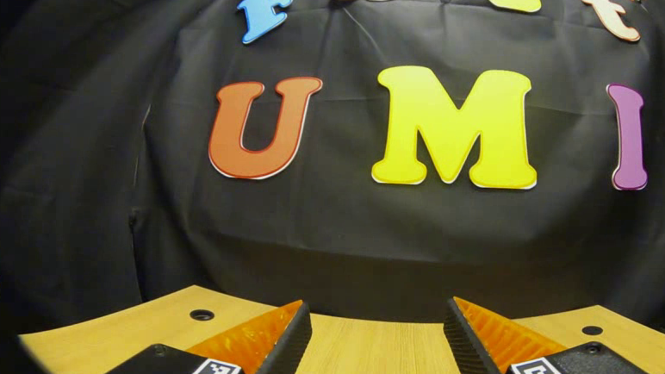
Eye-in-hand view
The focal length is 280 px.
**Question:** Using depth, how far is the point at column 268, row 85 from the point at column 385, row 84? Measure in centimeters.
**Answer:** 29.3

**Question:** Estimate depth: the point at column 495, row 285. Measure in centimeters.
**Answer:** 44.7

**Question:** Find the distance between the point at column 268, row 85 and the camera. Measure in centimeters.
**Answer:** 64.4

**Question:** Check: the point at column 508, row 267 nearer than 30 centimetres to camera? Write 1 for yes and 0 for no.
**Answer:** 0

**Question:** How far does the point at column 536, row 11 lie from the point of view of this shot? Measure in centimeters.
**Answer:** 46.9

**Question:** Say the depth of the point at column 385, row 84. Measure in centimeters.
**Answer:** 56.0

